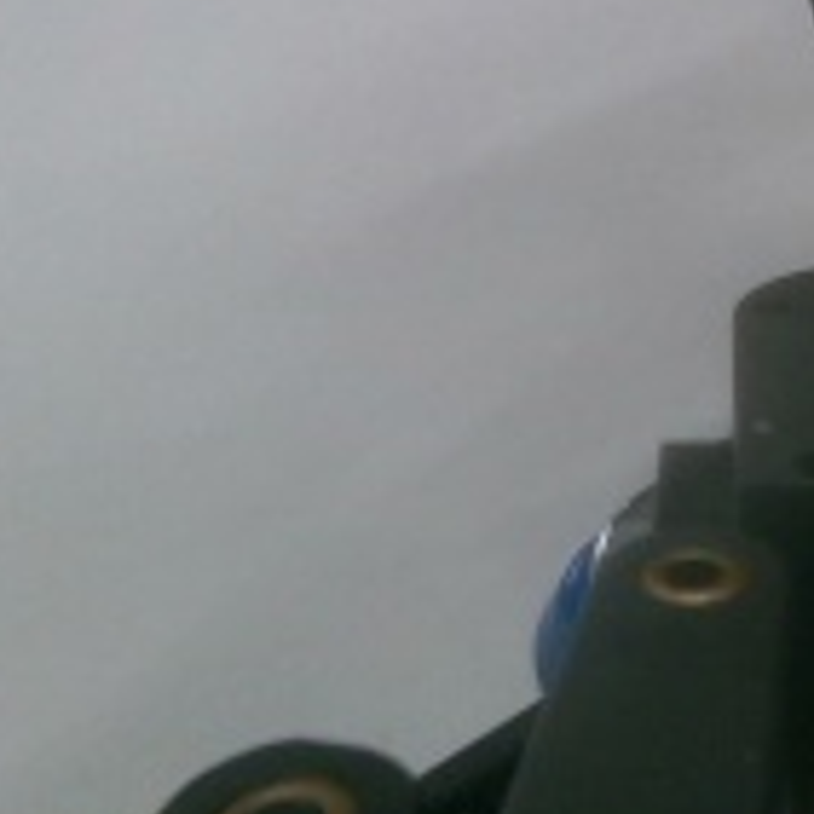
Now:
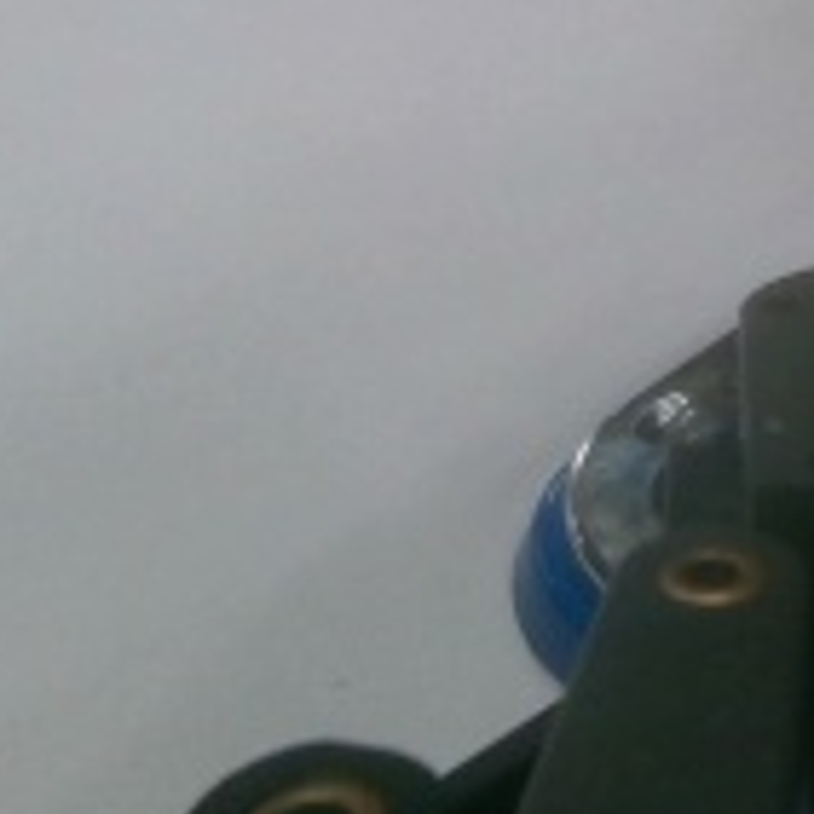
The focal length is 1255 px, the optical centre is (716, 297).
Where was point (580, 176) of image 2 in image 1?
[591, 290]
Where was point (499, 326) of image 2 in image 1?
[519, 423]
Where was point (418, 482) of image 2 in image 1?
[445, 562]
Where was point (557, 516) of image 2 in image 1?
[581, 592]
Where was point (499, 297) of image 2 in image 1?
[518, 396]
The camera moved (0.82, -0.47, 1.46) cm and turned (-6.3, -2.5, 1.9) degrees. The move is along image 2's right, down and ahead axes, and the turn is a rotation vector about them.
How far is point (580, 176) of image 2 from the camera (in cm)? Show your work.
Same point in image 1: (591, 290)
Lens distortion: small
With the camera's turn undone = (591, 290) rotated by (6.3, 2.5, -1.9) degrees = (643, 155)
Shift in x = 643 - 580 = 63 px
Pixels from centre = 643 - 716 = -73 px
Depth = (focal length * move right - pixels from centre * move ahead) / shift = (1255 * 0.82 - (-73) * 1.46) / 63 = (1029.1 - (-106.58)) / 63 = 1135.68 / 63 = 18.0 cm
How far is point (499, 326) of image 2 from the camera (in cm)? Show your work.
Same point in image 1: (519, 423)
Lens distortion: small
With the camera's turn undone = (519, 423) rotated by (6.3, 2.5, -1.9) degrees = (578, 290)
Shift in x = 578 - 499 = 79 px
Pixels from centre = 578 - 716 = -138 px
Depth = (focal length * move right - pixels from centre * move ahead) / shift = (1255 * 0.82 - (-138) * 1.46) / 79 = (1029.1 - (-201.48)) / 79 = 1230.58 / 79 = 15.6 cm
